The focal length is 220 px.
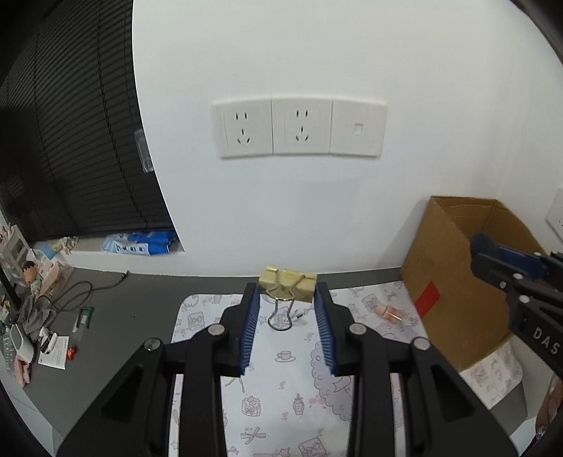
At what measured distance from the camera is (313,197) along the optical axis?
35.5 centimetres

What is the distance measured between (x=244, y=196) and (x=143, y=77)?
0.868 feet

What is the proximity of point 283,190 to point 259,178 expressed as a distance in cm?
4.4

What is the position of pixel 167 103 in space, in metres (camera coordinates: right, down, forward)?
(-0.175, -0.188, 0.238)

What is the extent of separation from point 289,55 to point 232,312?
0.291 meters

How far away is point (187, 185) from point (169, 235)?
160 millimetres

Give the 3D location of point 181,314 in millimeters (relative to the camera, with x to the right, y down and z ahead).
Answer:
(-227, 174, 398)

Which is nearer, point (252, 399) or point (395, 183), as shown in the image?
point (252, 399)

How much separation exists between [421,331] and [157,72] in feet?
2.121

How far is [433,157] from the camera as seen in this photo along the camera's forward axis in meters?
0.302

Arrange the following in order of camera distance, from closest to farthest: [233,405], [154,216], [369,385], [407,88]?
[369,385] → [407,88] → [233,405] → [154,216]

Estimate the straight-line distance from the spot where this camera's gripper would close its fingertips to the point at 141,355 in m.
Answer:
0.092

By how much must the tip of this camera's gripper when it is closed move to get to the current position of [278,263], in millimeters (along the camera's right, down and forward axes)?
(-20, 31, 327)

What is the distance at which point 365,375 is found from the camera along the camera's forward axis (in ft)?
0.176

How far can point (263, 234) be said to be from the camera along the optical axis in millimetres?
403

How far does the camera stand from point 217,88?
0.234m

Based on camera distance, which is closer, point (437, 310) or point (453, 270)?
point (453, 270)

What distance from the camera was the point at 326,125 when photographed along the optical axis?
0.894 ft

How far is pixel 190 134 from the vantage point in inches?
10.76

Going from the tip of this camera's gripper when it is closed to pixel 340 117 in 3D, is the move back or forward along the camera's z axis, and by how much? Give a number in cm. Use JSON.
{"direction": "forward", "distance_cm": 13.4}

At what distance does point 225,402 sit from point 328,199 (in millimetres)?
390

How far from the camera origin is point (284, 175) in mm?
327

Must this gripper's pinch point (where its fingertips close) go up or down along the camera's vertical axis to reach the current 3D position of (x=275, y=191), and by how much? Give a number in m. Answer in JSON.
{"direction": "up", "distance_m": 0.101}

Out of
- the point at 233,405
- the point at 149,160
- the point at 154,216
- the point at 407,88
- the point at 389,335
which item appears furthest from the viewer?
the point at 154,216

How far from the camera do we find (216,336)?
7.3 cm

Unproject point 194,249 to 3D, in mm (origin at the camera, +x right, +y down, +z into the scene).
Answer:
(-194, 35, 423)

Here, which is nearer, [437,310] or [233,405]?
[233,405]
